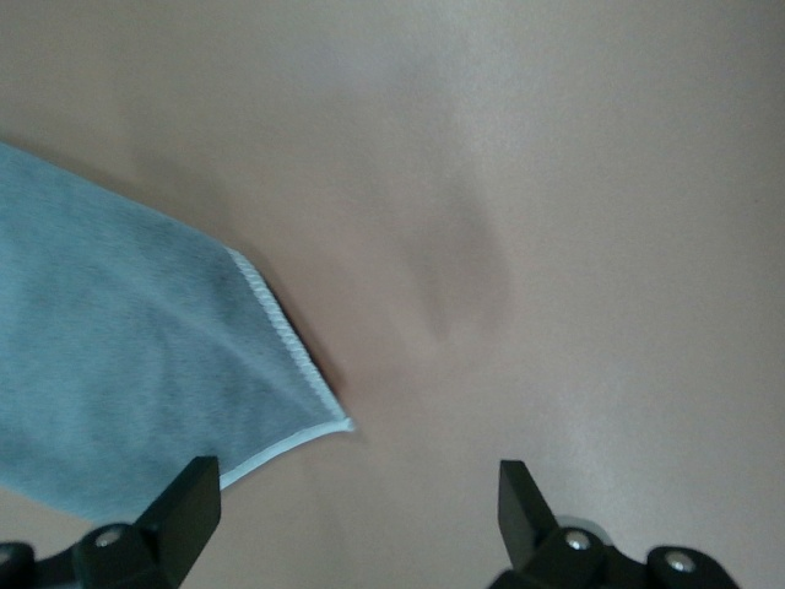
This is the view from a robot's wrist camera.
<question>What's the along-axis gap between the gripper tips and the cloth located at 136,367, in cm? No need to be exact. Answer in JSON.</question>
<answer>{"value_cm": 10}</answer>
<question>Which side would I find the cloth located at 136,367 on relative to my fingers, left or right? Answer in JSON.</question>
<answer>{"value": "left"}</answer>
